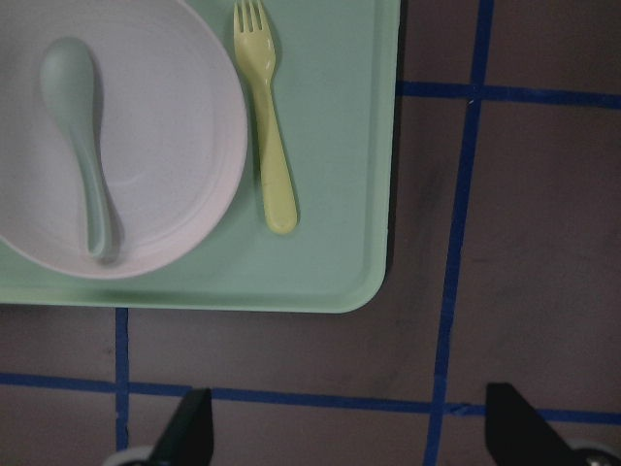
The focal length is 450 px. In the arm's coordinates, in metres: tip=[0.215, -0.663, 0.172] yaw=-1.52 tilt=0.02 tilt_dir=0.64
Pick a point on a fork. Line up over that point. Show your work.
Fork: at (255, 53)
Where the gripper would land: (333, 293)
Error right in the image ≈ -0.048 m
Error up in the image ≈ 0.164 m
Image right, in the arm's axes = (cos(yaw), sin(yaw)) = (cos(-1.52), sin(-1.52)) = (0.051, -0.999)
Image up, in the arm's axes = (-sin(yaw), cos(yaw)) = (0.999, 0.051)
Move = error right * image right + error up * image up = -0.048 * (0.051, -0.999) + 0.164 * (0.999, 0.051) = (0.161, 0.056) m
Target = tip + move = (0.215, -0.663) + (0.161, 0.056) = (0.376, -0.607) m
Distance to move = sqrt(0.161^2 + 0.056^2) = 0.170 m
Lined up already (within 0.02 m)? 0.170 >= 0.02, so no
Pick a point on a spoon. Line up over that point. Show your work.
Spoon: at (68, 75)
Where the gripper would land: (333, 293)
Error right in the image ≈ -0.173 m
Error up in the image ≈ 0.154 m
Image right, in the arm's axes = (cos(yaw), sin(yaw)) = (cos(-1.52), sin(-1.52)) = (0.051, -0.999)
Image up, in the arm's axes = (-sin(yaw), cos(yaw)) = (0.999, 0.051)
Move = error right * image right + error up * image up = -0.173 * (0.051, -0.999) + 0.154 * (0.999, 0.051) = (0.145, 0.181) m
Target = tip + move = (0.215, -0.663) + (0.145, 0.181) = (0.360, -0.482) m
Distance to move = sqrt(0.145^2 + 0.181^2) = 0.232 m
Lined up already (within 0.02 m)? 0.232 >= 0.02, so no
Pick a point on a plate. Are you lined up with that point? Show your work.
Plate: at (171, 131)
Where the gripper would land: (333, 293)
Error right in the image ≈ -0.108 m
Error up in the image ≈ 0.117 m
Image right, in the arm's axes = (cos(yaw), sin(yaw)) = (cos(-1.52), sin(-1.52)) = (0.051, -0.999)
Image up, in the arm's axes = (-sin(yaw), cos(yaw)) = (0.999, 0.051)
Move = error right * image right + error up * image up = -0.108 * (0.051, -0.999) + 0.117 * (0.999, 0.051) = (0.111, 0.114) m
Target = tip + move = (0.215, -0.663) + (0.111, 0.114) = (0.326, -0.549) m
Distance to move = sqrt(0.111^2 + 0.114^2) = 0.159 m
Lined up (within 0.02 m)? 0.159 >= 0.02, so no
